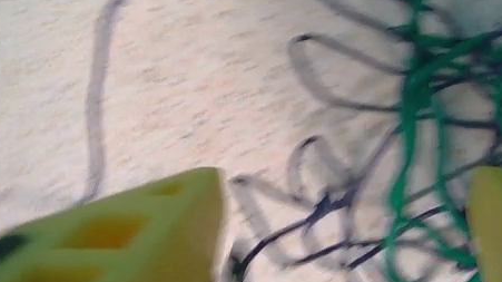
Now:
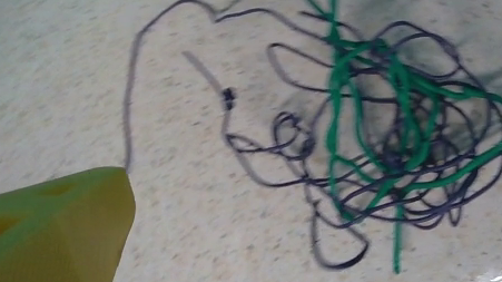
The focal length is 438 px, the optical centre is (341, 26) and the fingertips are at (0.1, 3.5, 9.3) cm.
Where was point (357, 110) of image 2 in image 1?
[434, 139]
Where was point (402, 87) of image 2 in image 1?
out of view
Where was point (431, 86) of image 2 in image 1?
out of view
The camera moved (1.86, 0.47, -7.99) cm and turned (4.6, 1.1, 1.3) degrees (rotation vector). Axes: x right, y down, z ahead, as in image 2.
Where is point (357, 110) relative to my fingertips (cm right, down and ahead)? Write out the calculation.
In image 1: (434, 139)
Lens distortion: small
With the camera's turn undone = (434, 139) rotated by (-4.6, -1.1, -1.3) degrees = (430, 175)
Shift in x = 430 - 357 = 73 px
Pixels from centre = 430 - 341 = 89 px
Depth = (focal length · move right - pixels from centre · move ahead) / shift = (438 · 1.86 - 89 · (-7.99)) / 73 = (814.68 - (-711.11)) / 73 = 1525.79 / 73 = 20.9 cm
Right of the camera = (x - centre x) · depth / focal length = (357 - 341) · 20.9 / 438 = 0.8 cm
Down from the camera = (y - centre y) · depth / focal length = (110 - 26) · 20.9 / 438 = 4.0 cm
From the fingertips = (right, down, depth) - fingertips = (0.8, 4.0, 20.9) - (0.1, 3.5, 9.3) = (0.7, 0.5, 11.6) cm
Is that point where the fingertips would close? no
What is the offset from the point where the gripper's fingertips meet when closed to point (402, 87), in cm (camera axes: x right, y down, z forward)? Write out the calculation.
In image 1: out of view, so can't triangulate
Depth ≈ 19.8 cm
Right of the camera = (x - centre x) · depth / focal length = (402 - 341) · 19.8 / 438 = 2.8 cm
Down from the camera = (y - centre y) · depth / focal length = (87 - 26) · 19.8 / 438 = 2.8 cm
From the fingertips = (right, down, depth) - fingertips = (2.8, 2.8, 19.8) - (0.1, 3.5, 9.3) = (2.7, -0.7, 10.5) cm
Is that point where the fingertips would close? no
